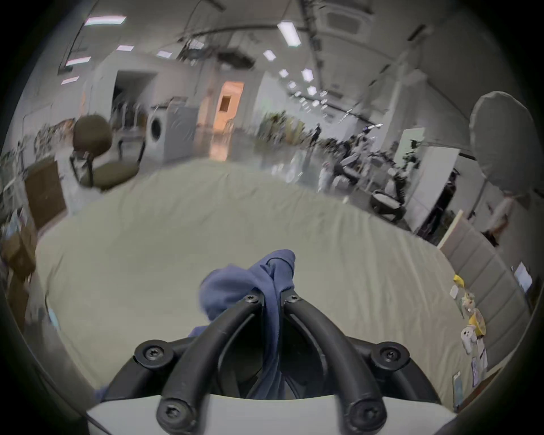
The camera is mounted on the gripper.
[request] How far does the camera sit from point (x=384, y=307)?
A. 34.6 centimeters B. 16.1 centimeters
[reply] A
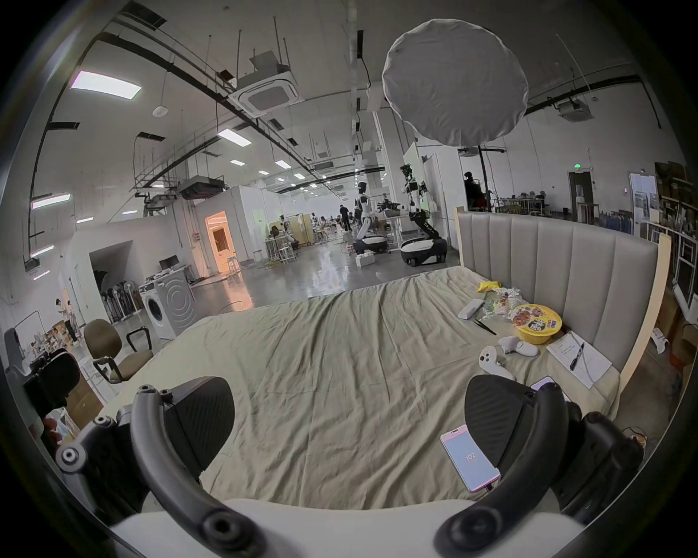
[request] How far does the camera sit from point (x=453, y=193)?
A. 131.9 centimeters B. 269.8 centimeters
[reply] B
